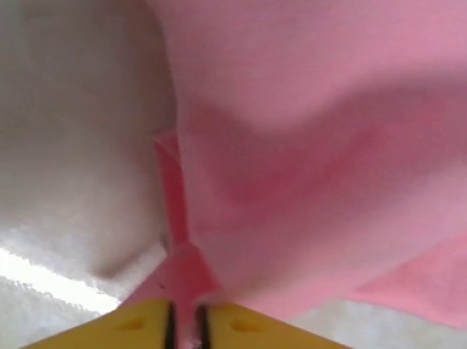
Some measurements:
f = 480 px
Prompt: Side offset from my fingertips to the cloth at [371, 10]? (Unit: cm)
Response: 4.6 centimetres right, roughly.

Prompt: How far in the gripper's pointing direction does the cloth lie beyond the fingertips? (Unit: cm)
Response: Estimated 5.5 centimetres.

Prompt: Compute the up-down displacement of the cloth from the gripper's pointing axis in the gripper's frame. (Unit: cm)
Response: Estimate: 5.0 centimetres up.

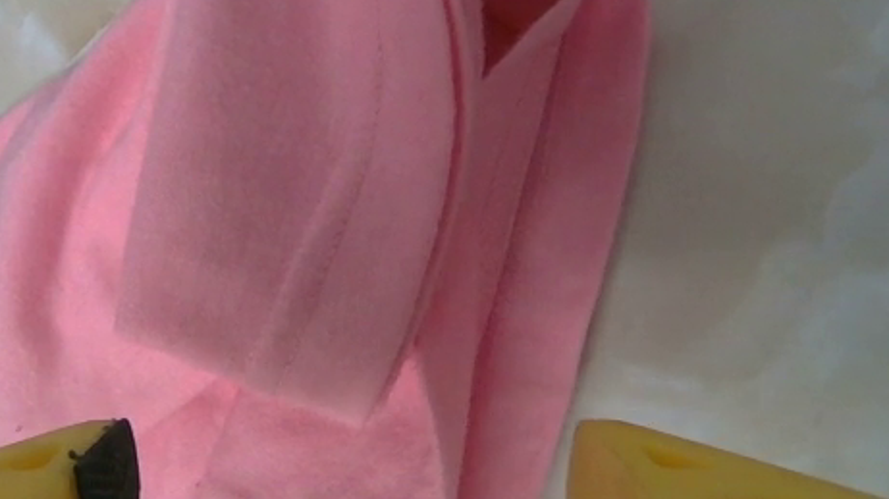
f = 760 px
Prompt: Side offset from my fingertips to the pink cloth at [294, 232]? (Unit: cm)
Response: 1.0 centimetres left, roughly.

Prompt: How far in the gripper's pointing direction does the pink cloth lie beyond the fingertips? (Unit: cm)
Response: Estimated 4.6 centimetres.

Prompt: Compute the up-down displacement of the pink cloth from the gripper's pointing axis in the gripper's frame. (Unit: cm)
Response: Estimate: 0.6 centimetres up.

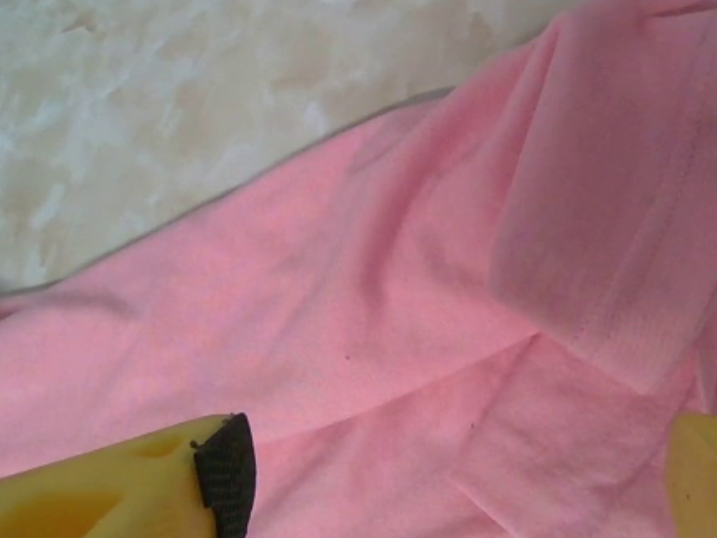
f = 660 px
Prompt: How far in the gripper's pointing direction does the pink cloth at [460, 313] lie beyond the fingertips? (Unit: cm)
Response: Estimated 9.4 centimetres.

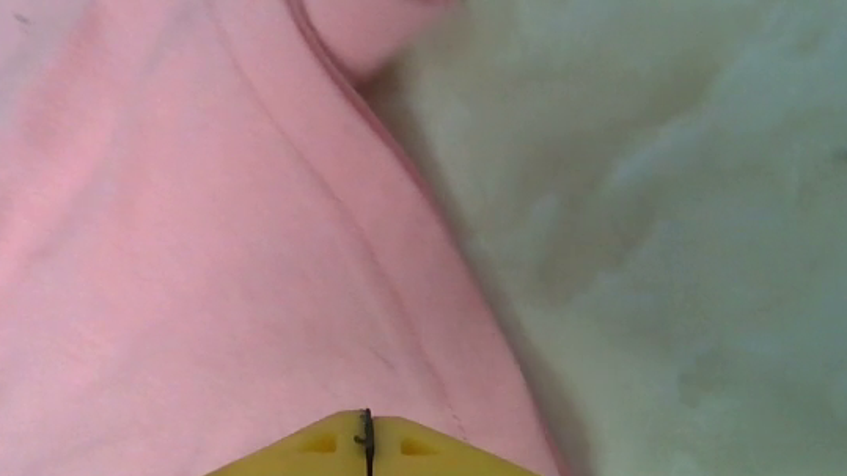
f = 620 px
Prompt: How far in the gripper's pointing direction does the pink cloth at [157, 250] lie beyond the fingertips? (Unit: cm)
Response: Estimated 7.3 centimetres.

